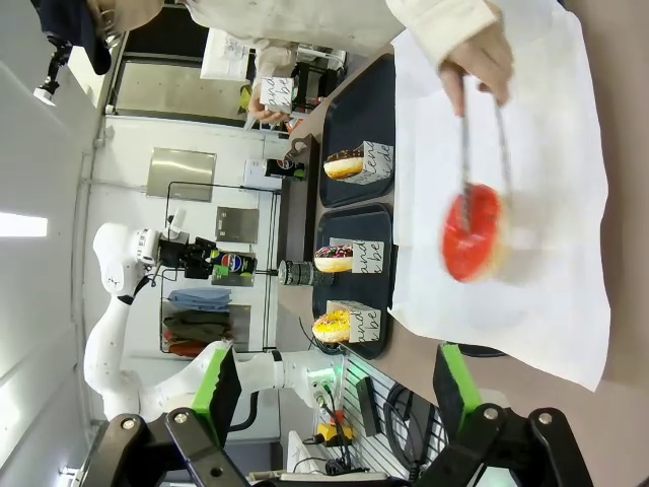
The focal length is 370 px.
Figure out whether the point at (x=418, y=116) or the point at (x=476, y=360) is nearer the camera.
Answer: the point at (x=476, y=360)
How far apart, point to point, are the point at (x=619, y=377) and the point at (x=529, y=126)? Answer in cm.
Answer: 24.4cm
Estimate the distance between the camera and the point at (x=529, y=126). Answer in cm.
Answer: 30.5cm
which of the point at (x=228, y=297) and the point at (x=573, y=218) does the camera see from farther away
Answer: the point at (x=228, y=297)
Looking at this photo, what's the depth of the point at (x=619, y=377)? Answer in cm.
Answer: 21.4cm
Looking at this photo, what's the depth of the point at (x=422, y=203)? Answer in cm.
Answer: 44.5cm
